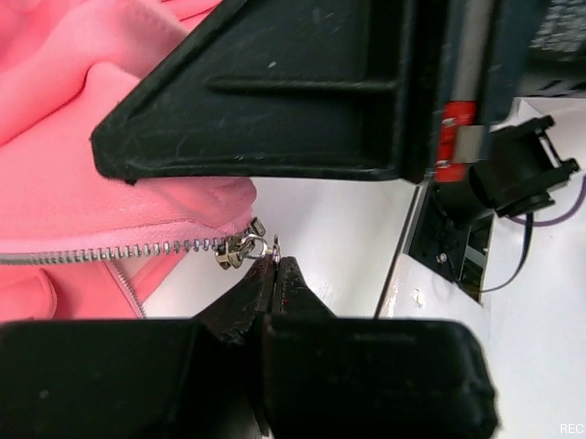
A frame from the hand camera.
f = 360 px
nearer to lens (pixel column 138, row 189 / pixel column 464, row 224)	Pixel column 138, row 189
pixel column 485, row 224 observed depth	49.0 centimetres
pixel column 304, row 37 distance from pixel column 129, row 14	6.0 centimetres
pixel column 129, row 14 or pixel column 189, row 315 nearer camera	Pixel column 129, row 14
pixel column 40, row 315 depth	23.7 centimetres
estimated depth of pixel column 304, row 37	9.2 centimetres
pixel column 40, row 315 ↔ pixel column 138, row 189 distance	20.4 centimetres
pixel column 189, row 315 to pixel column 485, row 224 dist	40.5 centimetres
